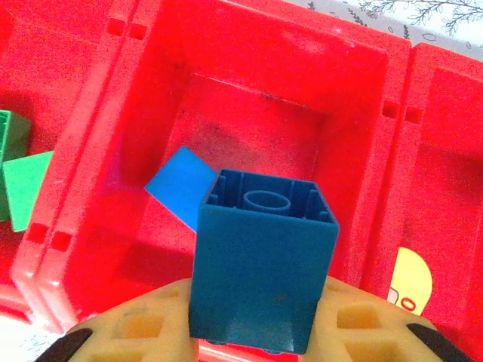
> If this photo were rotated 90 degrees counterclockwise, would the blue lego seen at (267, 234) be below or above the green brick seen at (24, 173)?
Above.
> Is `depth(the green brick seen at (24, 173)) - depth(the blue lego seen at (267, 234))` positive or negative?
Positive.
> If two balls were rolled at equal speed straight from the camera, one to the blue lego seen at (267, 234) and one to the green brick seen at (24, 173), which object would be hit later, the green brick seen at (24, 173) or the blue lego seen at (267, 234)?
The green brick.
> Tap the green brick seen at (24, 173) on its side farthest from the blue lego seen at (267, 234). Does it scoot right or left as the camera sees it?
Right.
